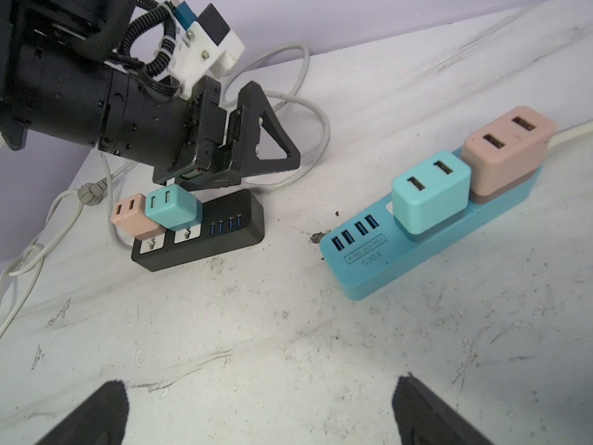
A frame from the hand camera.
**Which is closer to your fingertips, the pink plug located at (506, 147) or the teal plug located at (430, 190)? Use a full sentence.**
Between the pink plug located at (506, 147) and the teal plug located at (430, 190), the closer to the fingers is the teal plug.

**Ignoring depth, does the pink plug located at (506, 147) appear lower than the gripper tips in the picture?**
No.

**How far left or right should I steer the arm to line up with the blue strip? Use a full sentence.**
With respect to the gripper tips, the lateral displacement of the blue strip is 0.109 m right.

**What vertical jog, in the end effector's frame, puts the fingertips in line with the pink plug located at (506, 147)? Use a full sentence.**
The up/down offset of the pink plug located at (506, 147) from the tool axis, in the gripper's own frame, is 0.052 m up.

